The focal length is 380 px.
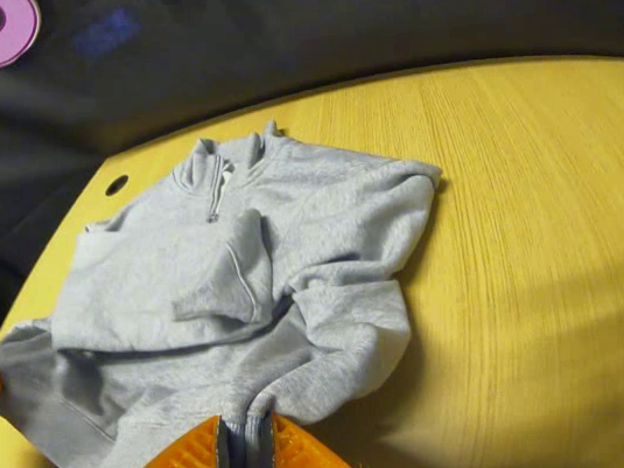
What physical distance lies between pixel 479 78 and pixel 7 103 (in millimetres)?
772

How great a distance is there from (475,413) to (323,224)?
7.61 inches

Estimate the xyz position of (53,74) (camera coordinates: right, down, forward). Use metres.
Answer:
(-0.403, -0.316, 0.455)

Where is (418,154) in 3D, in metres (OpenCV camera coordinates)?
(0.119, -0.099, 0.395)

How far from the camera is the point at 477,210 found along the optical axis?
31.7cm

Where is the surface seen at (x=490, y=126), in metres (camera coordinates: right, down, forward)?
(0.212, -0.143, 0.389)

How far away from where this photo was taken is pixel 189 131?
0.638 m

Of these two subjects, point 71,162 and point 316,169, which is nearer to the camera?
point 316,169

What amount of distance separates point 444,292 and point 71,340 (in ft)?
1.040

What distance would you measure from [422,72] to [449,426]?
53.2 centimetres

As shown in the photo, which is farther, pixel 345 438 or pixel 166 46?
pixel 166 46

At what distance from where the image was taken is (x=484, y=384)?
215mm

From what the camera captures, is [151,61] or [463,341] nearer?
[463,341]

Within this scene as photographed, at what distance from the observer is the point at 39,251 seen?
74.0 centimetres

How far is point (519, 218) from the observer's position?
0.968 ft

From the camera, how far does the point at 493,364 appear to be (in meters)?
0.222

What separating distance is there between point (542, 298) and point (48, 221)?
0.895 metres

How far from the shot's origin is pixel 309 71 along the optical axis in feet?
1.651

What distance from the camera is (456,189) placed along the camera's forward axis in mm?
343

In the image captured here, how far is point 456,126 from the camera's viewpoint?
1.336ft

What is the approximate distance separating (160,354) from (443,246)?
0.856 feet

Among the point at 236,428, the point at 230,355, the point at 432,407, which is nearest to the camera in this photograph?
the point at 236,428

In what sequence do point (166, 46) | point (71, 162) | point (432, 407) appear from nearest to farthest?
1. point (432, 407)
2. point (166, 46)
3. point (71, 162)
